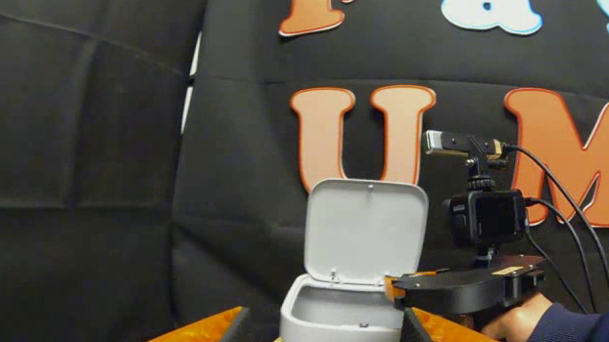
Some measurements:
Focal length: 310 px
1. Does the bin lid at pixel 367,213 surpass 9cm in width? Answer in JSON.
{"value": true}
